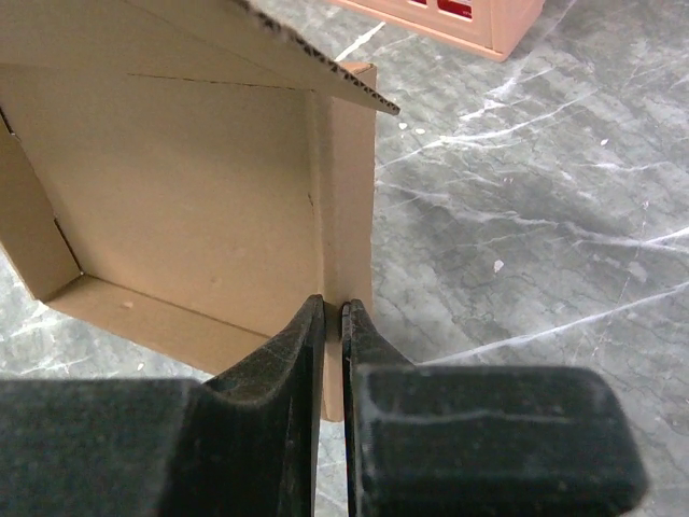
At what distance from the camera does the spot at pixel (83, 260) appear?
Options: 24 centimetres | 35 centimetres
24 centimetres
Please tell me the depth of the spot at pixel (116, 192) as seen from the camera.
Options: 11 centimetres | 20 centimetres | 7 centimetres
20 centimetres
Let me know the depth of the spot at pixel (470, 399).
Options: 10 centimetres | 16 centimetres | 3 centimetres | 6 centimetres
3 centimetres
